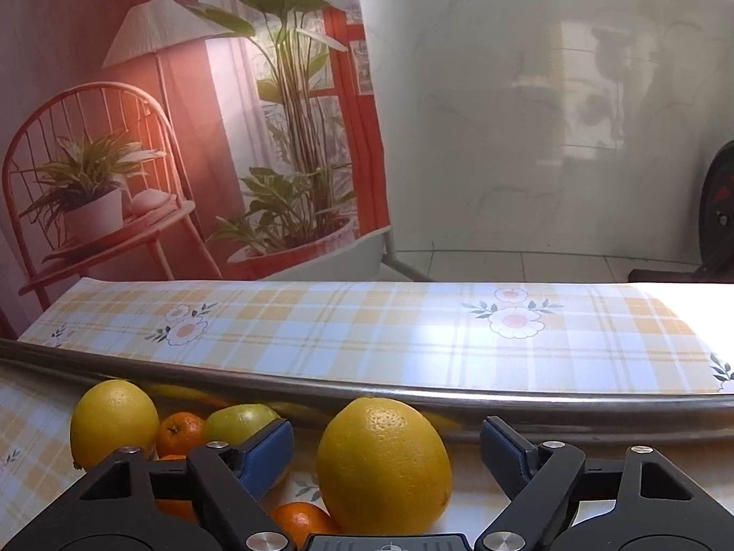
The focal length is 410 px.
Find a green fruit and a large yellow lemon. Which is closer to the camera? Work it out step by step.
Green fruit: at (235, 423), depth ≈ 17.4 cm
Large yellow lemon: at (385, 475), depth ≈ 13.9 cm
Compare the depths: 13.9 < 17.4
Closer to the camera: large yellow lemon
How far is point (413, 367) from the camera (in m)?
0.25
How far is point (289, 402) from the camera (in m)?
0.21
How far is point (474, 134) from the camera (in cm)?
107.0
